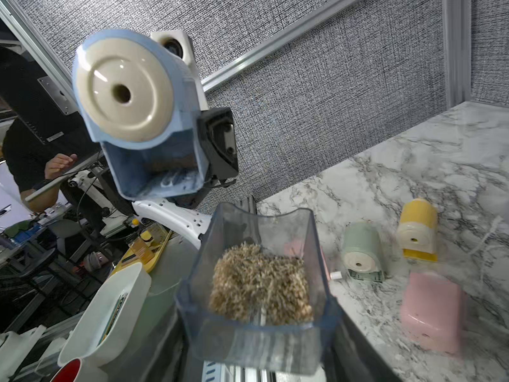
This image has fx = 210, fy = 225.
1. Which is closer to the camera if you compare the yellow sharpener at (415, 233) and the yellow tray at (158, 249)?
The yellow sharpener.
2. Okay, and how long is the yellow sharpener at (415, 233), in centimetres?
Roughly 9.7cm.
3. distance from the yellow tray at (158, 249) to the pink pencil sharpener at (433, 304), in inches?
Roughly 31.8in.
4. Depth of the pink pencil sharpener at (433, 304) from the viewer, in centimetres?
Roughly 25.5cm.
